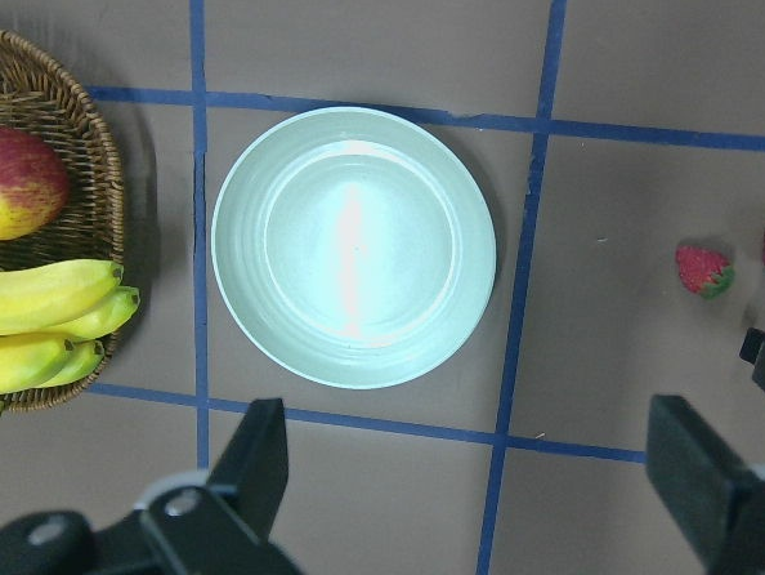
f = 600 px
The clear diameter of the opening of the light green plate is 18.8 cm.
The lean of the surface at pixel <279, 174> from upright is 68°.
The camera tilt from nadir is 20°.
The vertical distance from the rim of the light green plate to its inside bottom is 1.8 cm.
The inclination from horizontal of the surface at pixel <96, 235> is 33°.
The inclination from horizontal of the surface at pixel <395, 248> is 1°.
